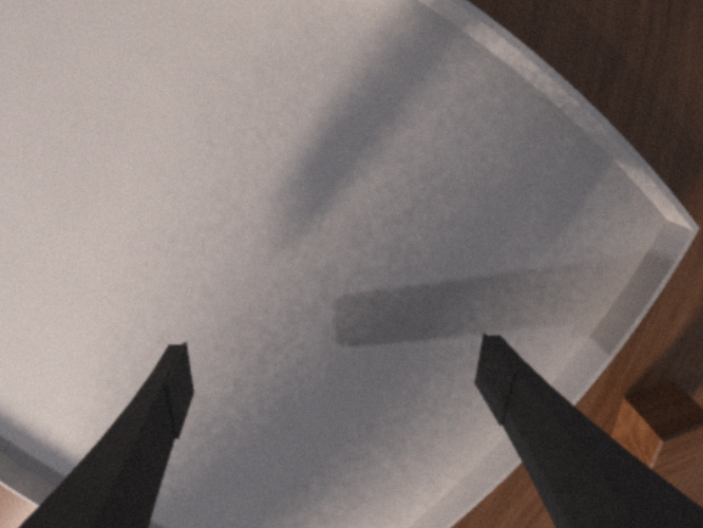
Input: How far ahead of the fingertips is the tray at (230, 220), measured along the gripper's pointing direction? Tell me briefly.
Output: Still 2.0 centimetres.
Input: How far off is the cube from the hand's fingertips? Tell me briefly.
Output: About 13.3 centimetres straight-line.
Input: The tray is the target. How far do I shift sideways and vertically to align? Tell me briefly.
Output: 3.0 centimetres left and 3.6 centimetres up, roughly.
